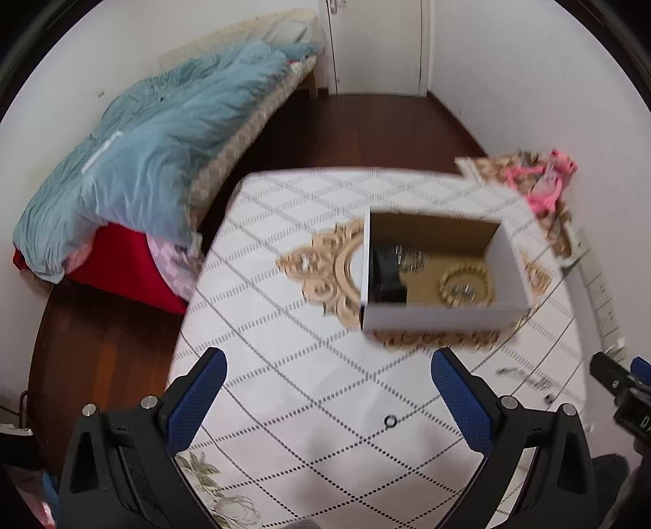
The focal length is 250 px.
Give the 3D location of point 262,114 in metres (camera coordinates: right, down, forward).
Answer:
(-0.228, -0.566, 0.719)

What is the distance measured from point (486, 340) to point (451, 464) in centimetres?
14.8

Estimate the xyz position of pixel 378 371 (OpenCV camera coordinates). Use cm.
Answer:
(5.3, 9.9, 24.3)

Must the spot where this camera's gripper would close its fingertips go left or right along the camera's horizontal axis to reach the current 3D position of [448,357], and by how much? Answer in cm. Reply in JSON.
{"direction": "right", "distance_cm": 5.3}

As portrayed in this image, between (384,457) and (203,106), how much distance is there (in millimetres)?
768

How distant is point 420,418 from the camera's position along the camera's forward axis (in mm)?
211

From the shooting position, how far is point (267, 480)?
0.186m

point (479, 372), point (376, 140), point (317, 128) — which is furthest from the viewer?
point (317, 128)

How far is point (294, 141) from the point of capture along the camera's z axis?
1390 mm

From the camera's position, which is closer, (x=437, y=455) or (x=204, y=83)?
(x=437, y=455)

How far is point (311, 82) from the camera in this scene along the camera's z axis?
1720mm

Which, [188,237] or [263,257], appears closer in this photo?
[263,257]

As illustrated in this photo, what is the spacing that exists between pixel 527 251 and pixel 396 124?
1.549 m

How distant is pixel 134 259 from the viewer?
0.446 m

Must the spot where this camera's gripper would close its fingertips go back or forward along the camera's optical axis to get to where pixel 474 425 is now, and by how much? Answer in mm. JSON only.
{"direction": "back", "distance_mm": 66}

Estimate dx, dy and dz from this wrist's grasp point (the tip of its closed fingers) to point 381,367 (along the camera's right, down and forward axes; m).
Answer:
(0.056, 0.061, 0.115)

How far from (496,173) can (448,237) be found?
73.1 cm

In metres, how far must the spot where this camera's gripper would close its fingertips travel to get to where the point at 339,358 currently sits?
0.135

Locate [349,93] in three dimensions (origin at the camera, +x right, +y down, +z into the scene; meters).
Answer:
(0.210, -1.729, 1.899)

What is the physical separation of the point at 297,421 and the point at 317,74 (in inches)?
97.98

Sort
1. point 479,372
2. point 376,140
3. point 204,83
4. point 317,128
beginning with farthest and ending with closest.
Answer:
point 317,128, point 376,140, point 204,83, point 479,372

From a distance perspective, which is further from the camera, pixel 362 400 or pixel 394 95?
pixel 394 95

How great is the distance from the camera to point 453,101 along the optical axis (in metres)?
1.334

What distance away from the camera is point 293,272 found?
32.0cm

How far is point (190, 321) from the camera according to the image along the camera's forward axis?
29.1 cm

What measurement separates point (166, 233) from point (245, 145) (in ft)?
1.314

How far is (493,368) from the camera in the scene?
0.225 meters
